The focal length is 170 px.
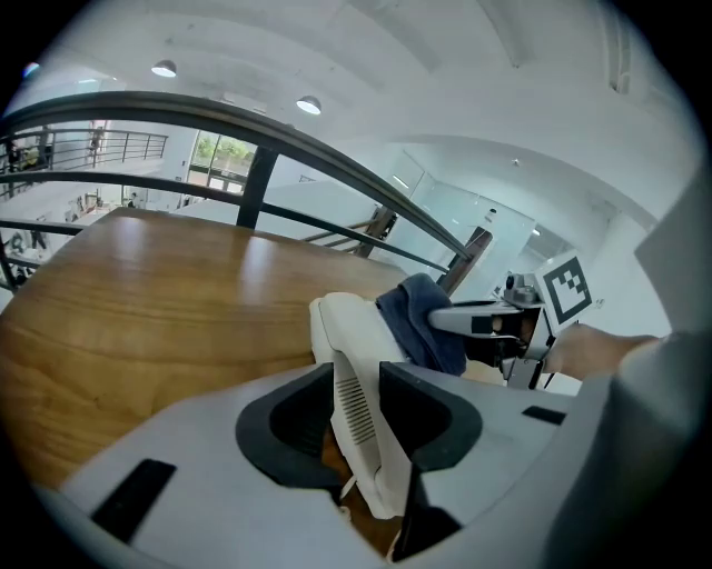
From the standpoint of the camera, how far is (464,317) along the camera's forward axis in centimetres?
16.1

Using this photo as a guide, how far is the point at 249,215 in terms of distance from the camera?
0.444 m

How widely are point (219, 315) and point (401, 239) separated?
4.721m

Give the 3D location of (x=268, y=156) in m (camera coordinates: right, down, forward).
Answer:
(-0.257, -0.366, 0.373)

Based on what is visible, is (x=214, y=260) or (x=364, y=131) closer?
(x=214, y=260)

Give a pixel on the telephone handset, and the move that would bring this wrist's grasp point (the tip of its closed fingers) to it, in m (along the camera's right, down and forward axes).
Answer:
(343, 323), offset (-0.022, -0.019, 0.034)

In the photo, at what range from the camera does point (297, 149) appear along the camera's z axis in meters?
0.379

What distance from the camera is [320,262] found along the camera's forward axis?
18.08 inches

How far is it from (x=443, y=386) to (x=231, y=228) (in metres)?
0.523

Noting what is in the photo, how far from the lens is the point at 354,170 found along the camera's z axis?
1.607 ft

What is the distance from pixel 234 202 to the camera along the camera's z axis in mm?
406

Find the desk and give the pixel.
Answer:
(146, 301)

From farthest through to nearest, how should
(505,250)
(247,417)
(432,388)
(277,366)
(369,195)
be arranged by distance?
(505,250) → (369,195) → (277,366) → (432,388) → (247,417)

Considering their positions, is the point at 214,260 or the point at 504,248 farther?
the point at 504,248

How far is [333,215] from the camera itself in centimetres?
226.0

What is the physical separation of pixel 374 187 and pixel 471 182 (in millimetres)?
4910

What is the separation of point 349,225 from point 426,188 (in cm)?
373.7

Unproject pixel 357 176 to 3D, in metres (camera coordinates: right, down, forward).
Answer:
(-0.005, -0.366, 0.506)

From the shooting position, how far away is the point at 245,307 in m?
0.220

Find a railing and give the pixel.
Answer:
(224, 121)
